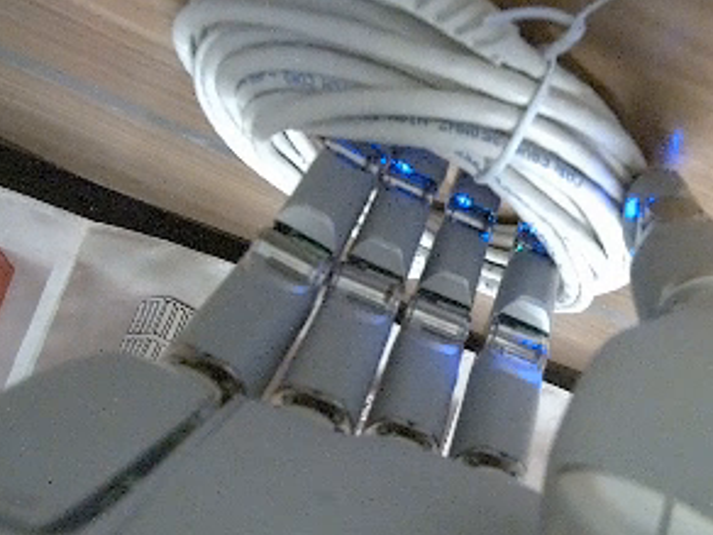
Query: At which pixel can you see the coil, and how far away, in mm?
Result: (387, 59), 115 millimeters
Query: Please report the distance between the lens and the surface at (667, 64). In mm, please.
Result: about 102 millimeters
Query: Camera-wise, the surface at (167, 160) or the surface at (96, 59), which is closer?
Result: the surface at (96, 59)
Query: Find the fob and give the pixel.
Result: not in the image
